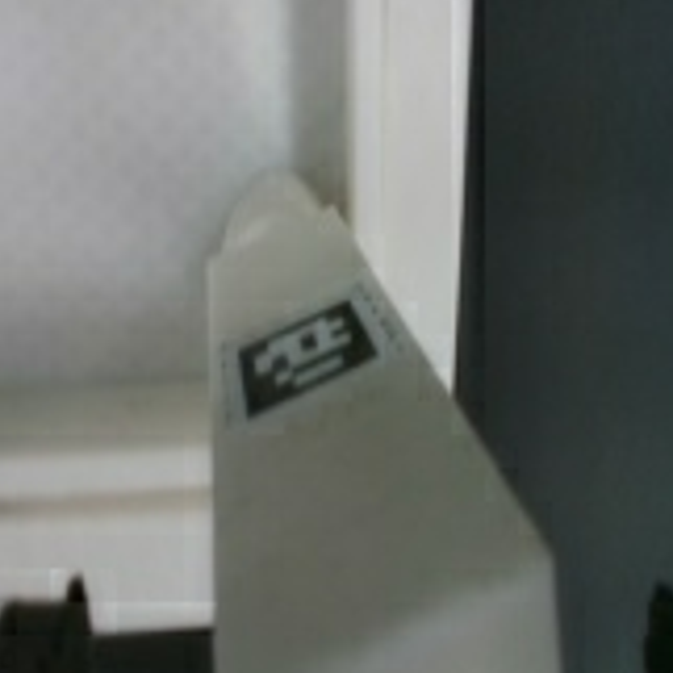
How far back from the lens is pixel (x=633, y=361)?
I'd say 214 mm.
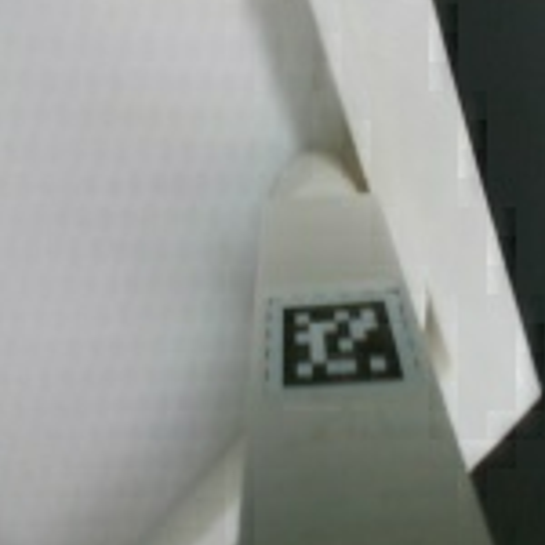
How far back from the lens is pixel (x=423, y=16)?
I'd say 147 mm.
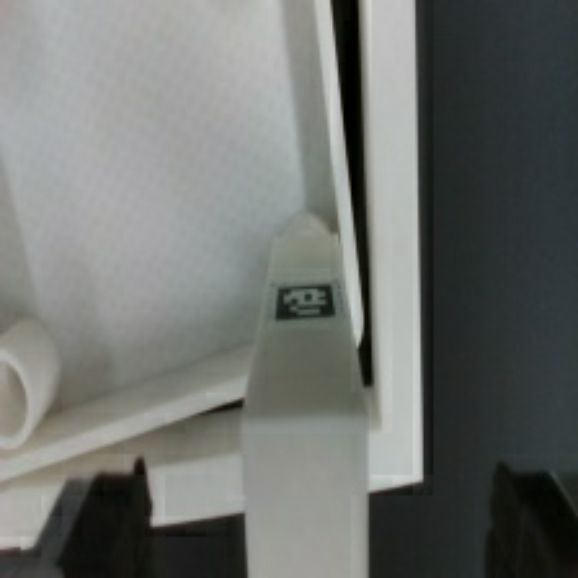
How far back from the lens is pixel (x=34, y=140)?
I'd say 217 mm.
